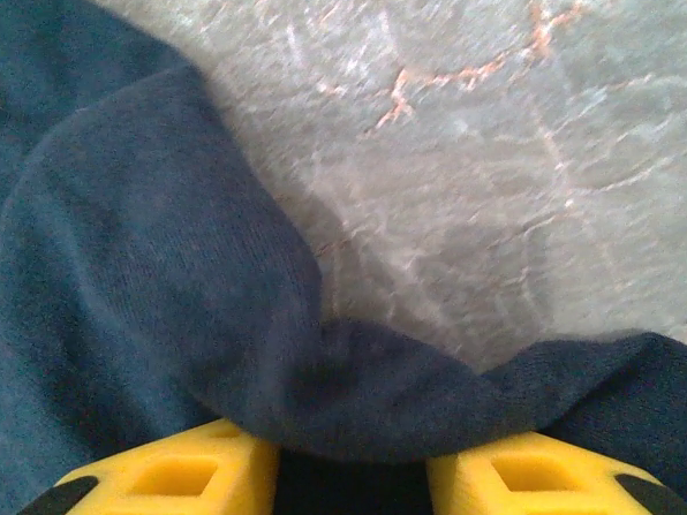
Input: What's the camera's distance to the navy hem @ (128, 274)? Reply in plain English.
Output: The depth is 9.0 cm.
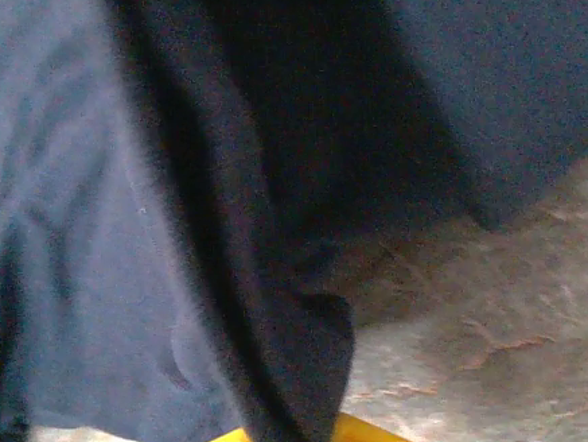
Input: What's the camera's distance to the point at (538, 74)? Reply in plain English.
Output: The depth is 9.8 cm.
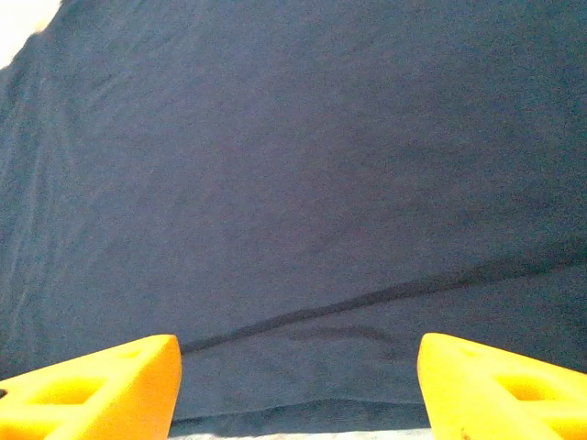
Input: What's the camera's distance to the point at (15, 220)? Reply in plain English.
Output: The depth is 41.5 cm.
